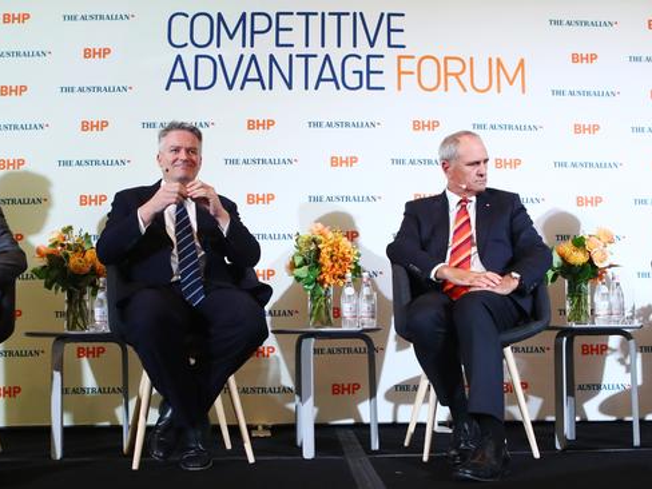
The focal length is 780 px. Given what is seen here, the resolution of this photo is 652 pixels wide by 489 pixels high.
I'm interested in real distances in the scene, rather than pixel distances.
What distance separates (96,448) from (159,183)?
1291mm

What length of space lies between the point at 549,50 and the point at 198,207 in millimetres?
2425

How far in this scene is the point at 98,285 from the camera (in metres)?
3.97

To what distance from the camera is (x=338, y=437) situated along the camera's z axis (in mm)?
3957

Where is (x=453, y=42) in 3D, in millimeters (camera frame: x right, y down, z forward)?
(755, -1197, 4574)

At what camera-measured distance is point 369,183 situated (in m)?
4.48

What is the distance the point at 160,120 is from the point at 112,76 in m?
0.38

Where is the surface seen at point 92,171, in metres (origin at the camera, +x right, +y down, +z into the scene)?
(-1.33, -0.41, 4.47)

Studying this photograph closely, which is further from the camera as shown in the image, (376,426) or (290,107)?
(290,107)

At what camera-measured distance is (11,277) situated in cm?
327

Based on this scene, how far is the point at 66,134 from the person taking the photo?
14.7 feet

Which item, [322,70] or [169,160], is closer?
[169,160]

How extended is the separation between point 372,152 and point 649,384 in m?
2.08

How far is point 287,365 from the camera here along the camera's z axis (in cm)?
438

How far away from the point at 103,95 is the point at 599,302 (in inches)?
117

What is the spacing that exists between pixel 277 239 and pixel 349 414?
3.51 ft

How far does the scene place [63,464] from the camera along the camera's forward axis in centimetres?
325

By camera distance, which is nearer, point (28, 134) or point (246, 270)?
point (246, 270)

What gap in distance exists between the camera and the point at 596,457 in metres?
3.20

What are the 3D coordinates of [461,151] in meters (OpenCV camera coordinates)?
(0.60, -0.41, 3.43)

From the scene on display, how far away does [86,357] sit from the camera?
439cm
